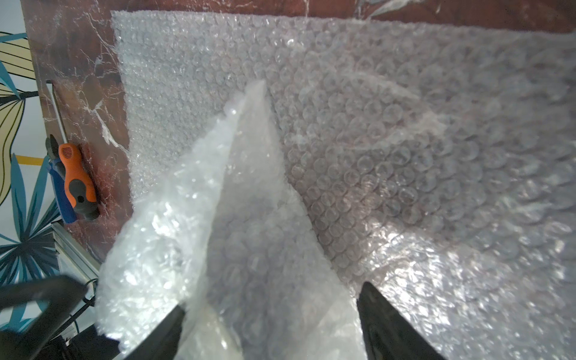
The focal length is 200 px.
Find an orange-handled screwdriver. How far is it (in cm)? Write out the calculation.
Pixel: (79, 185)
Edges: (47, 80), (88, 219)
Size in pixels = √((88 - 47)² + (219 - 80)²) = 145 px
Physical size ≈ 21.1 cm
Distance from the camera = focal length × physical size / size in pixels = 200 × 21.1 / 145 = 29.1 cm
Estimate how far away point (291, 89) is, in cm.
13.5
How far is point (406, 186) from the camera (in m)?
0.114
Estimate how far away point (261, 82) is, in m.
0.144
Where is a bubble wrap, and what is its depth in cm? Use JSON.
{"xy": [427, 125], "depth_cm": 10.4}
